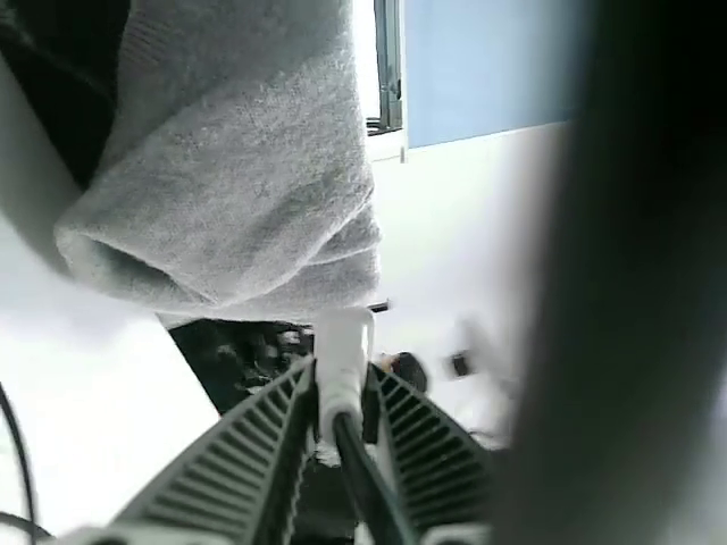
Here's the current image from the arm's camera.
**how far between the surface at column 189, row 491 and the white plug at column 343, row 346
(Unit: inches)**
1.9 inches

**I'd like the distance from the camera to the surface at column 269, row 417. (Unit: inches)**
4.1 inches

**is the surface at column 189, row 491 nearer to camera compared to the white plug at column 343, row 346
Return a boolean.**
true

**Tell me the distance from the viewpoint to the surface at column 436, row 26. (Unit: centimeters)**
64.1 centimeters

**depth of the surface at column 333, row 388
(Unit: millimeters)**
116 millimeters

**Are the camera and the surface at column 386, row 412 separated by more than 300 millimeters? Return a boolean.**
false

